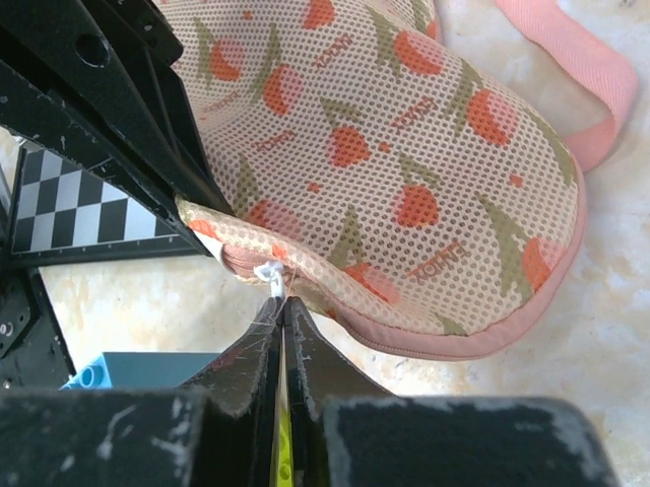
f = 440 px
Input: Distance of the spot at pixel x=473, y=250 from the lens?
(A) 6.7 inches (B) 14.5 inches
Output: (A) 6.7 inches
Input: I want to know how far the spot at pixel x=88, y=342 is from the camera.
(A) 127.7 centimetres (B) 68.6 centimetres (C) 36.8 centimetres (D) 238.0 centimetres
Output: (C) 36.8 centimetres
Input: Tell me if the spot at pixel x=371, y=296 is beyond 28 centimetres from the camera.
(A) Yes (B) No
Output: (B) No
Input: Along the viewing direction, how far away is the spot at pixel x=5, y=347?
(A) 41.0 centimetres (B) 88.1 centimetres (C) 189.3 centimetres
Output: (A) 41.0 centimetres
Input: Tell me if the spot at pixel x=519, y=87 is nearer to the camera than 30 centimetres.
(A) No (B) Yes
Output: (B) Yes
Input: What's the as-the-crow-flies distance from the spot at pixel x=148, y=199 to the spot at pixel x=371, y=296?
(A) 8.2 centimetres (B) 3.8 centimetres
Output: (A) 8.2 centimetres
